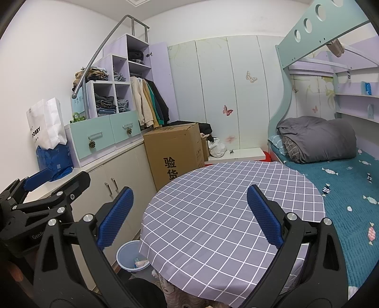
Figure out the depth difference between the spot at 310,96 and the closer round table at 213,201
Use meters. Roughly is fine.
0.9 m behind.
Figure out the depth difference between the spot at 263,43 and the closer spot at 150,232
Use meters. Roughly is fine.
1.0 m behind.
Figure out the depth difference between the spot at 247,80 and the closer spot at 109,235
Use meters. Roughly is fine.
1.5 m behind.
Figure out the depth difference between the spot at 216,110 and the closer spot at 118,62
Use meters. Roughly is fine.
0.5 m behind.
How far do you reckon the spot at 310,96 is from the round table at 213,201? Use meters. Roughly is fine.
roughly 1.9 m
